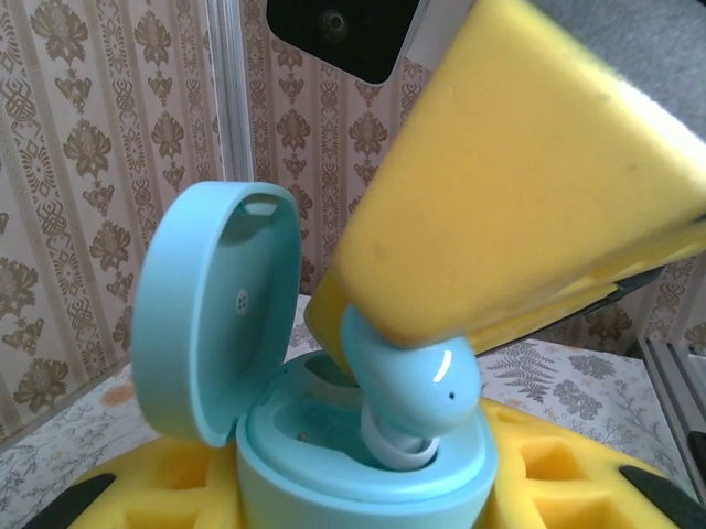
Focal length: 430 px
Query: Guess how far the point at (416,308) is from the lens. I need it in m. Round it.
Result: 0.05 m.
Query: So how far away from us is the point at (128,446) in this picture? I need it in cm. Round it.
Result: 48 cm.
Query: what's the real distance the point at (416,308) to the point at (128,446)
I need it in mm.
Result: 542 mm.
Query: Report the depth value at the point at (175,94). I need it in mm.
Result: 673 mm.
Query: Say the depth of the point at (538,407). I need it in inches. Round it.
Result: 21 in.
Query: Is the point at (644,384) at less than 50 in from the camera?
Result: Yes.
